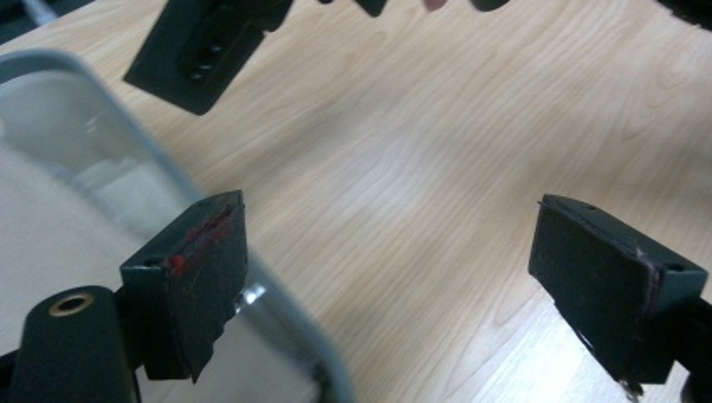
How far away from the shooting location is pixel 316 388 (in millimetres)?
126

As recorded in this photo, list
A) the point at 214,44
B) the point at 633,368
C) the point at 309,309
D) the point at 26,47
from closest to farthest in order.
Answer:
the point at 633,368
the point at 214,44
the point at 309,309
the point at 26,47

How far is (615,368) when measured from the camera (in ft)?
0.23

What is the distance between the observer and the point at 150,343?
0.213ft

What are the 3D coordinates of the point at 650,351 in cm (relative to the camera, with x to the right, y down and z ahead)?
(5.4, 2.8, 6.7)

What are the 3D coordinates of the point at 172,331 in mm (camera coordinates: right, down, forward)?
(-33, 23, 64)

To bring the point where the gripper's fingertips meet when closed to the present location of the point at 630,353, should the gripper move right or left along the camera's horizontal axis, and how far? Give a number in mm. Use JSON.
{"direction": "right", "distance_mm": 42}

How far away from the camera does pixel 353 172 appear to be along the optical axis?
267 millimetres

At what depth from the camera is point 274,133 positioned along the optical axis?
0.934 ft

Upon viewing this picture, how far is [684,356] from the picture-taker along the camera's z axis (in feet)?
0.21

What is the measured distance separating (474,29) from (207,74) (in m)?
0.31

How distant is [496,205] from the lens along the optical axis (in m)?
0.25

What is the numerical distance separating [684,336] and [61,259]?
180 mm

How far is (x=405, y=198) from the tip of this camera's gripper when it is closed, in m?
0.14

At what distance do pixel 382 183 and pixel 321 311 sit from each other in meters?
0.10

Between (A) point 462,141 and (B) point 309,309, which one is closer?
(B) point 309,309

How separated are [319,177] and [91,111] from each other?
0.488 ft

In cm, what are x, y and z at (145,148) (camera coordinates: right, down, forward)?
(-10.7, -2.7, 18.5)

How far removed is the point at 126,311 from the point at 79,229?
10.2 centimetres

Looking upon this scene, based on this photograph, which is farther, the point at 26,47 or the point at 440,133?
the point at 26,47

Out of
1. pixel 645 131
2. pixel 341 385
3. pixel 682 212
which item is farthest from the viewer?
pixel 645 131

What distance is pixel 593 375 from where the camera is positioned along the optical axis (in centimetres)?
19.9

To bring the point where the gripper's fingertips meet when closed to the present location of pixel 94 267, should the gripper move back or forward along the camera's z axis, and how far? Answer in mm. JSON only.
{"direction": "forward", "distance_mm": 22}

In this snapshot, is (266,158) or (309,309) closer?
(309,309)

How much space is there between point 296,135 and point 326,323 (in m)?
0.14

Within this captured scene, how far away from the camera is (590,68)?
0.32 metres

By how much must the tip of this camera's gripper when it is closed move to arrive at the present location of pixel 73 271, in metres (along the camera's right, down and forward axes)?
(-0.113, 0.018, 0.019)
